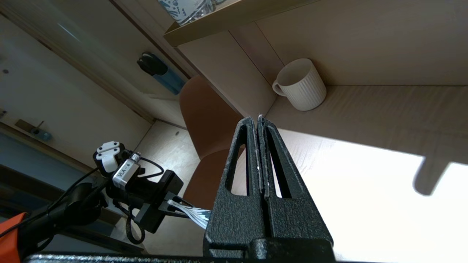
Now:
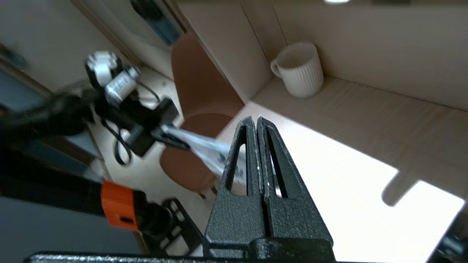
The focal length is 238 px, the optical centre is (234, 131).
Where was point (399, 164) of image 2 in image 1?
[422, 151]
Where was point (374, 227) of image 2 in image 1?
[416, 221]
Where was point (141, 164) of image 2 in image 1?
hidden
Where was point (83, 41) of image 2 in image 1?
[99, 108]
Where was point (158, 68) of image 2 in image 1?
[169, 119]
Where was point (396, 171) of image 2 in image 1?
[421, 158]
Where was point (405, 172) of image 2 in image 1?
[432, 157]
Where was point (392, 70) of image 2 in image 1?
[389, 64]
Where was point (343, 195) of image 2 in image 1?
[373, 194]
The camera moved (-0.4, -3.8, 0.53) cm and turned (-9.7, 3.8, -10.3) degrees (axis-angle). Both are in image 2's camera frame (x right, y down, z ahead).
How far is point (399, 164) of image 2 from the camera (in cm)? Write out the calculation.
In image 1: (422, 151)
Lens distortion: small
Corrected for the turn = (422, 151) rotated by (9.7, -3.8, 10.3) degrees = (393, 141)
Shift in y = 141 - 164 = -23 px
Pixels from centre = 141 - 131 = 10 px
Depth = (focal length * move down - pixels from centre * move ahead) / shift = (238 * (-3.8) - 10 * 0.53) / (-23) = (-904.4 - 5.3) / (-23) = -909.7 / (-23) = 39.6 cm
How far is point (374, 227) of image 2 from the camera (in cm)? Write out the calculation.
In image 1: (416, 221)
Lens distortion: small
Corrected for the turn = (416, 221) rotated by (9.7, -3.8, 10.3) degrees = (370, 201)
Shift in y = 201 - 227 = -26 px
Pixels from centre = 201 - 131 = 70 px
Depth = (focal length * move down - pixels from centre * move ahead) / shift = (238 * (-3.8) - 70 * 0.53) / (-26) = (-904.4 - 37.1) / (-26) = -941.5 / (-26) = 36.2 cm
